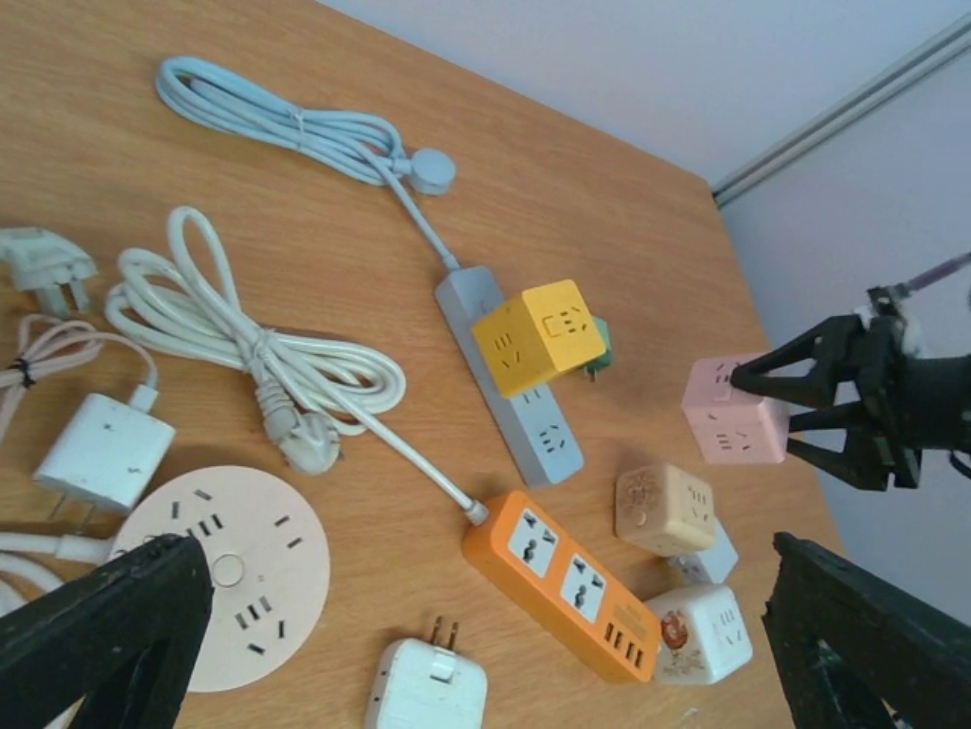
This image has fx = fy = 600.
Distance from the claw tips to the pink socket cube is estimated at 37 cm.
